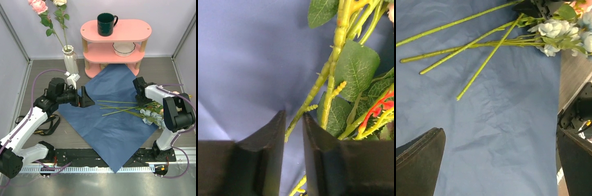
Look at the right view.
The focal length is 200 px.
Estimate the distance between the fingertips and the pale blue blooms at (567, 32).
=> 0.402 m
